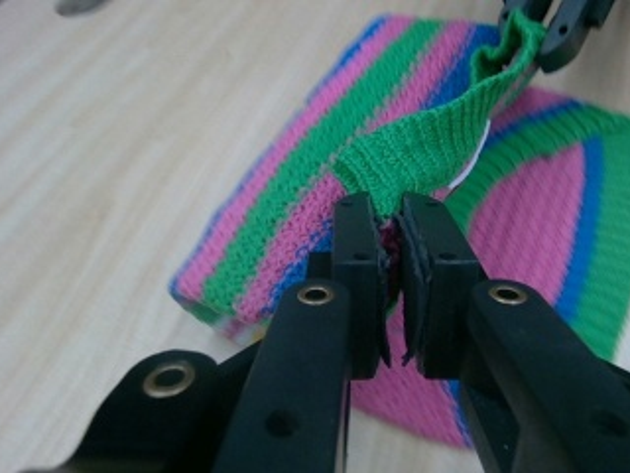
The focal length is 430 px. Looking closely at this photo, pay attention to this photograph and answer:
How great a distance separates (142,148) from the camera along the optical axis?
242 millimetres

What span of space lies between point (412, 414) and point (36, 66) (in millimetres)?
329

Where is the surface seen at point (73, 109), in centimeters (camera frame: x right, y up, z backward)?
(-14.6, 7.7, -27.3)

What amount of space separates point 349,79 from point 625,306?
0.140m

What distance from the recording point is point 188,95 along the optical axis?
0.259 metres

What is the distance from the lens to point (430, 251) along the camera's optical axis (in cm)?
8.2

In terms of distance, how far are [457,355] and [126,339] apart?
0.473ft

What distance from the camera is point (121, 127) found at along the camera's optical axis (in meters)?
0.255

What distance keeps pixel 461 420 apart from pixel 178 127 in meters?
0.205

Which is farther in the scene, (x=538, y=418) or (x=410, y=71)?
(x=410, y=71)

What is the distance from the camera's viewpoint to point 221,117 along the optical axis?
24.3cm

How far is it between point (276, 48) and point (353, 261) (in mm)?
223

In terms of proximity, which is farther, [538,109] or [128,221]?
[128,221]

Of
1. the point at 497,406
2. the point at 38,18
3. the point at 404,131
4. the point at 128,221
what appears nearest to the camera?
the point at 497,406

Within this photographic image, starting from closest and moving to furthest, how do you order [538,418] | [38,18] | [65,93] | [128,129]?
[538,418]
[128,129]
[65,93]
[38,18]

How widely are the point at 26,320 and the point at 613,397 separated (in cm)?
21.7

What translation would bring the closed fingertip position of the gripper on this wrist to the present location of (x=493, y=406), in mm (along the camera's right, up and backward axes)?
(11, -28, 38)

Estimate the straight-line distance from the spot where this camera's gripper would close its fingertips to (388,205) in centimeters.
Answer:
2.9

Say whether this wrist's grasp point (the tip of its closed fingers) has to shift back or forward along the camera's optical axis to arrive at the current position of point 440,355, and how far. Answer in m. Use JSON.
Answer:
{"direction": "back", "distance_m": 0.028}

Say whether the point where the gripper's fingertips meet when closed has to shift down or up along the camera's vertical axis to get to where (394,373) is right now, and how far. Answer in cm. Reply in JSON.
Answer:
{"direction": "down", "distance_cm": 4.4}

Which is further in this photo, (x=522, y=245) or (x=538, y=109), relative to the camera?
(x=538, y=109)

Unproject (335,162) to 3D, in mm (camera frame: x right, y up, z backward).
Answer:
(8, 26, -152)

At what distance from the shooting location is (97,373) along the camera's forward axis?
0.174 m

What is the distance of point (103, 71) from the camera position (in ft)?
0.947

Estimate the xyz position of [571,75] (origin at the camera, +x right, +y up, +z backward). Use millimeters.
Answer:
(132, 83, -207)

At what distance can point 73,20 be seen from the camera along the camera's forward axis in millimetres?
332

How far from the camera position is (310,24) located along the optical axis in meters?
0.272
